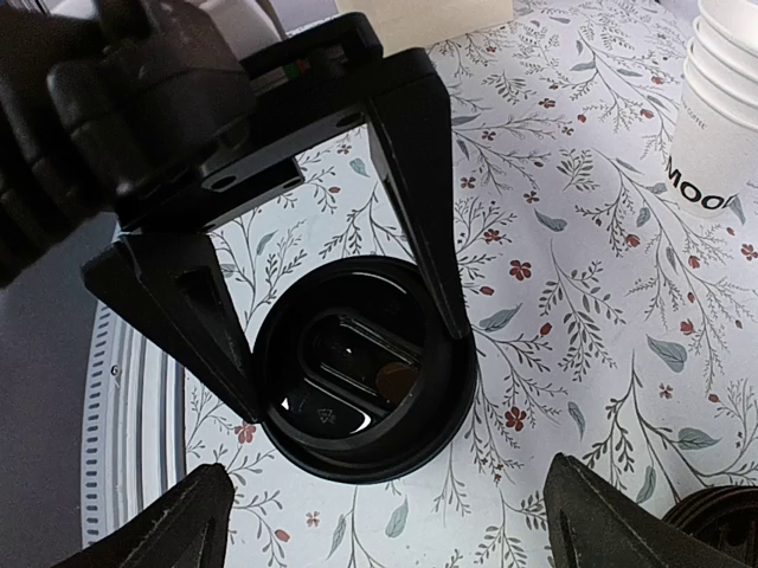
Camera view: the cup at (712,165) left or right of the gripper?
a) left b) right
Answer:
b
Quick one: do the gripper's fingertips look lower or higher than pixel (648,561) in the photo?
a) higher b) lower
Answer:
a
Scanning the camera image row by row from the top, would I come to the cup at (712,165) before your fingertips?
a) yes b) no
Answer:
a
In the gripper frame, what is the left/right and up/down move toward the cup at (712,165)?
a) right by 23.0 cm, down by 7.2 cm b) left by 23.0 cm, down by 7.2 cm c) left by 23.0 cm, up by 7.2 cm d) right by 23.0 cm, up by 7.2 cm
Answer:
d
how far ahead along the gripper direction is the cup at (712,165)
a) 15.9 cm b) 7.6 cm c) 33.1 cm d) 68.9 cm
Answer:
a
